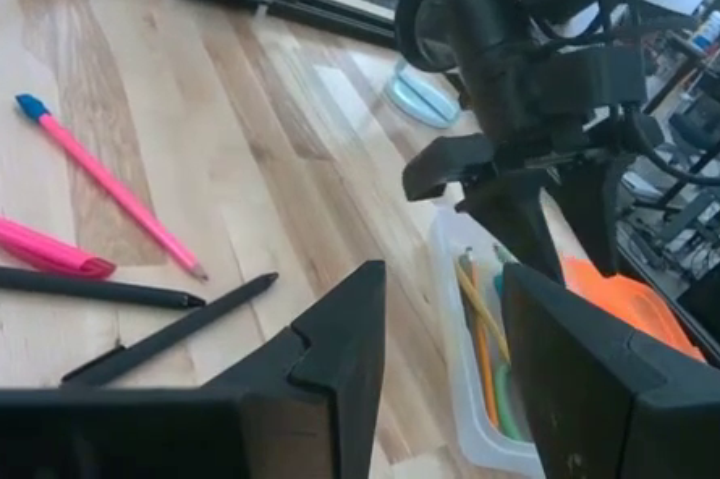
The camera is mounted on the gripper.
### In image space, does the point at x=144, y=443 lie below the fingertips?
Yes.

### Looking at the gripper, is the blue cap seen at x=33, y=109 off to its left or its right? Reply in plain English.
To center on the blue cap seen at x=33, y=109, the arm must translate left.

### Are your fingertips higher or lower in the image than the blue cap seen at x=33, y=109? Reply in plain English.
The fingertips are lower in the image.

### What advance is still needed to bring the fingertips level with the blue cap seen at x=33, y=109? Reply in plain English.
Projected onto the approach axis, the distance from the fingertips to the blue cap seen at x=33, y=109 comes to 0.240 m.

